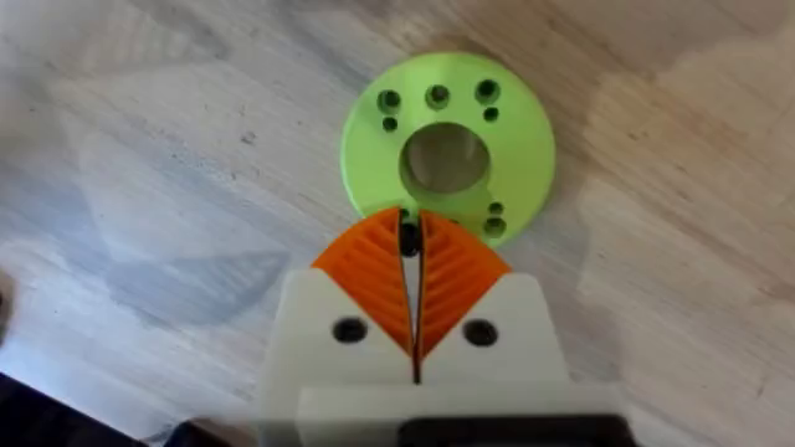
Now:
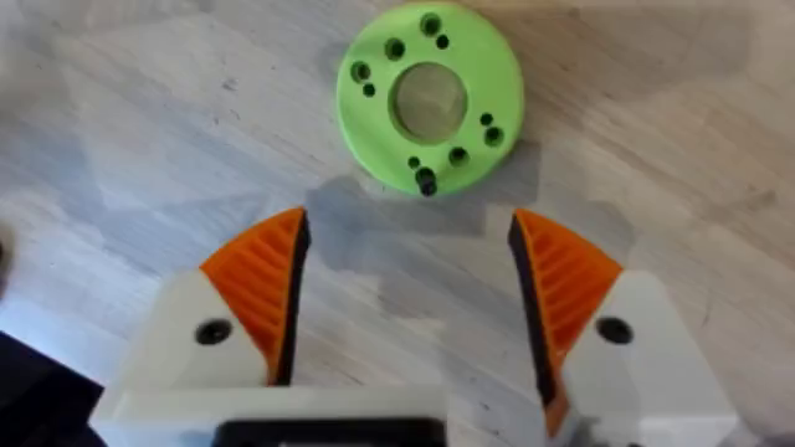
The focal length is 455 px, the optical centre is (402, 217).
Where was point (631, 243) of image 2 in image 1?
[688, 317]
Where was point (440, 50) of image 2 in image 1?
[494, 120]
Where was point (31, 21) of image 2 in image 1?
[22, 61]
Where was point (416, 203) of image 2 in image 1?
hidden
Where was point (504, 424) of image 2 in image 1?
out of view
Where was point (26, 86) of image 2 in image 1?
[20, 131]
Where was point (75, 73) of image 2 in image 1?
[74, 120]
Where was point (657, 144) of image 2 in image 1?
[727, 219]
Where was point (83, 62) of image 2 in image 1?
[83, 108]
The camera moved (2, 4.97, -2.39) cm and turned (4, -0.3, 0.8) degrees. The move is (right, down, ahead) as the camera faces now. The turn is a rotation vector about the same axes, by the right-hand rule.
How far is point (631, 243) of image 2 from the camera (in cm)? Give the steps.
In image 1: (688, 317)
Lens distortion: small
Corrected for the turn = (688, 317) rotated by (-4, 0.3, -0.8) degrees = (698, 347)
Parallax in y = 347 - 243 = 104 px
Pixels from centre = 347 - 217 = 130 px
Depth = (focal length * move down - pixels from centre * move ahead) / parallax = (455 * 4.97 - 130 * (-2.39)) / 104 = (2261.35 - (-310.7)) / 104 = 2572.05 / 104 = 24.7 cm
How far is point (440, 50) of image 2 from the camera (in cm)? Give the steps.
In image 1: (494, 120)
Lens distortion: small
Corrected for the turn = (494, 120) rotated by (-4, 0.3, -0.8) degrees = (494, 151)
Parallax in y = 151 - 50 = 101 px
Pixels from centre = 151 - 217 = -66 px
Depth = (focal length * move down - pixels from centre * move ahead) / parallax = (455 * 4.97 - (-66) * (-2.39)) / 101 = (2261.35 - 157.74) / 101 = 2103.61 / 101 = 20.8 cm
